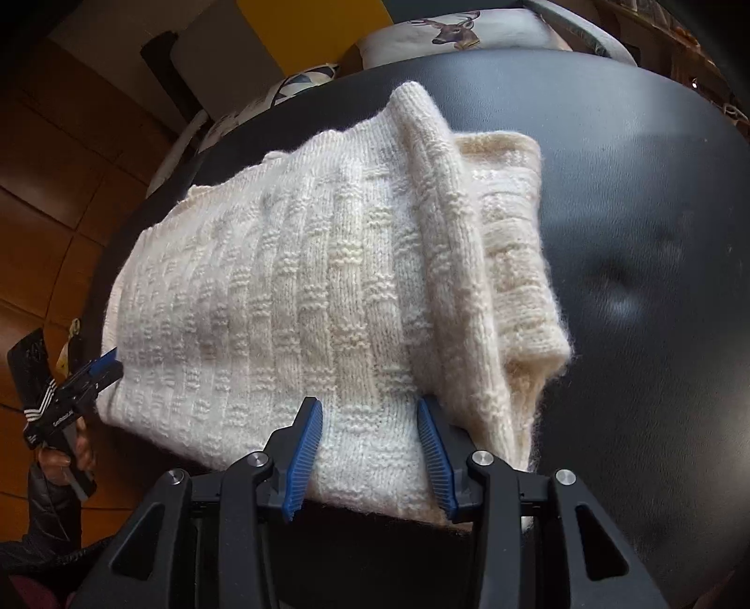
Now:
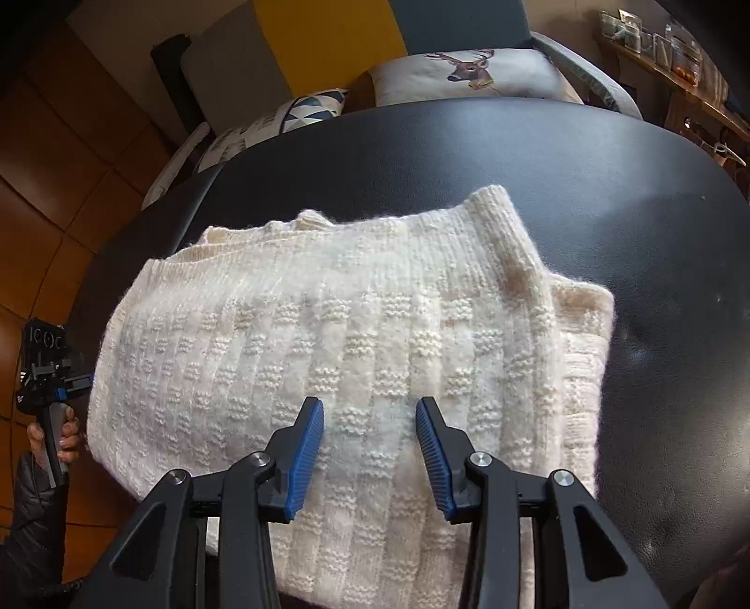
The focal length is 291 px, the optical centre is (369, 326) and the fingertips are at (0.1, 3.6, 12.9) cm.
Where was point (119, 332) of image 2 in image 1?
[120, 295]
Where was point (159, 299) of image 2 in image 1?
[152, 249]
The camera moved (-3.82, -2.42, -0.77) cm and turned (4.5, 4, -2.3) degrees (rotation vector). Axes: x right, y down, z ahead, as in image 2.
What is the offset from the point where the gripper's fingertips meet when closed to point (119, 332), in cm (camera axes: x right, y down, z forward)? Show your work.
Match in image 1: (120, 295)
Lens distortion: too large to triangulate
Estimated depth ≈ 20.7 cm
Right of the camera ≈ -24.5 cm
Down from the camera ≈ 0.5 cm
From the fingertips = (right, down, depth) - fingertips = (-24.5, 0.5, 20.7) - (0.1, 3.6, 12.9) = (-24.6, -3.1, 7.8) cm
Between the fingers? no
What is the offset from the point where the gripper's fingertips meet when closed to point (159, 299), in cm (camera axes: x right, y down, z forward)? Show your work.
Match in image 1: (152, 249)
Lens distortion: too large to triangulate
Estimated depth ≈ 21.1 cm
Right of the camera ≈ -18.9 cm
Down from the camera ≈ -2.5 cm
From the fingertips = (right, down, depth) - fingertips = (-18.9, -2.5, 21.1) - (0.1, 3.6, 12.9) = (-19.0, -6.1, 8.2) cm
Between the fingers? no
